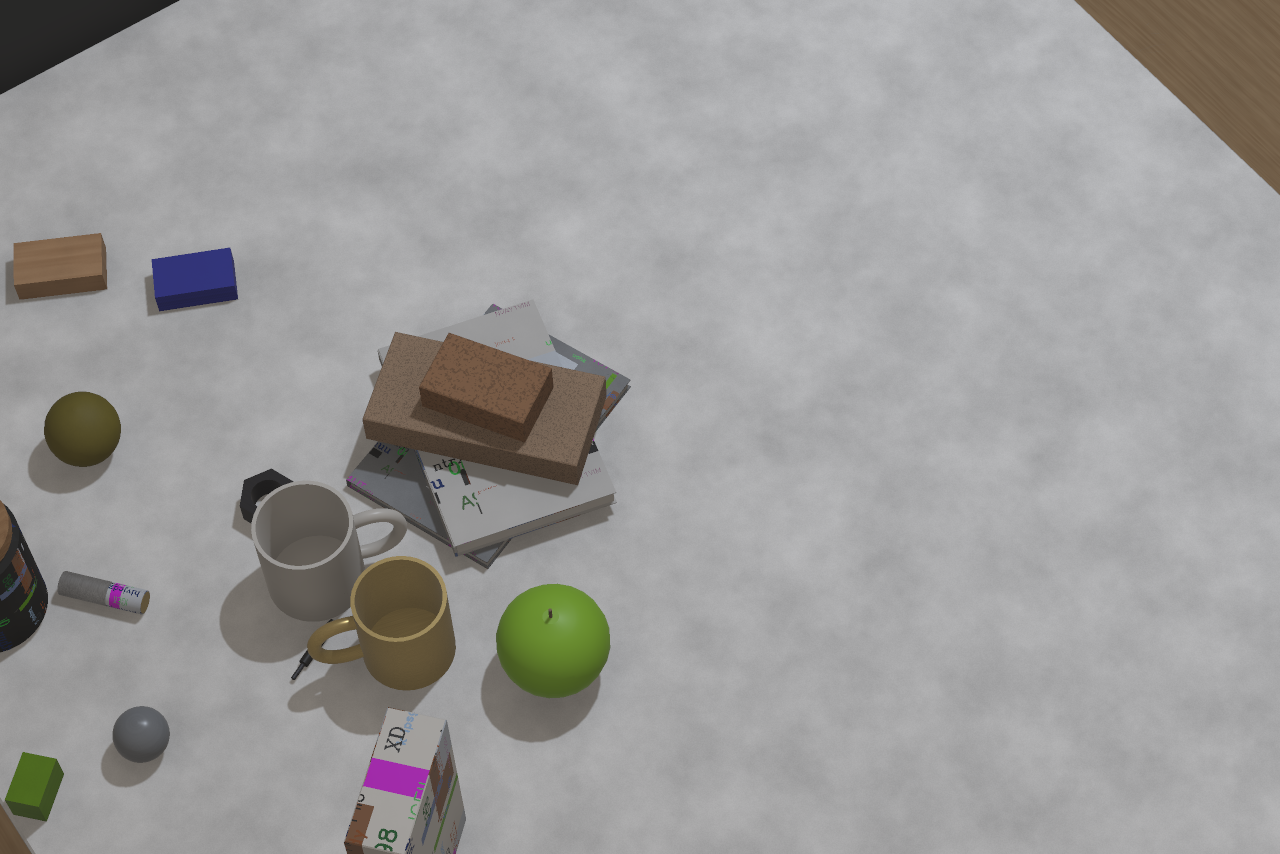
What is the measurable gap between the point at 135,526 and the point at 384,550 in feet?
0.639

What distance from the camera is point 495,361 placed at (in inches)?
75.00

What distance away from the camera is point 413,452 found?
195.1cm

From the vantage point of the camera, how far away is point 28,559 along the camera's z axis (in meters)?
1.841

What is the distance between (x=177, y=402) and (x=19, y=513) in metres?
0.146

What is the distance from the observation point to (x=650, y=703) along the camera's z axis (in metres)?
1.851

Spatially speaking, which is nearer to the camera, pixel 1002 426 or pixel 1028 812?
pixel 1028 812

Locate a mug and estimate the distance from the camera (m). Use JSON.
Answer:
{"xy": [315, 547], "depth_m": 1.918}

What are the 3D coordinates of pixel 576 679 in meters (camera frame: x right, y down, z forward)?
(-0.044, 0.176, 1.810)

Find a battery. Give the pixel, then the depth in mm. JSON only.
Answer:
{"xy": [103, 592], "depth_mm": 1886}

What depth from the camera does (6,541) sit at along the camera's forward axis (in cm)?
179.7

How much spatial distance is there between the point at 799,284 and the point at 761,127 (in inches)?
6.23

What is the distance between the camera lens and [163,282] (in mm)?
2027

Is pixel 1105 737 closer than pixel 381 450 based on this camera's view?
Yes

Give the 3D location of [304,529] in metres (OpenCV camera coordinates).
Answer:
(-0.248, 0.076, 1.913)

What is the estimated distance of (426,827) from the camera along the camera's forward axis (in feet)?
5.483

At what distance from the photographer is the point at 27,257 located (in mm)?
2040

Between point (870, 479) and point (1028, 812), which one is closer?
point (1028, 812)

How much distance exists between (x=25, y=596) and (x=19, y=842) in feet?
2.256
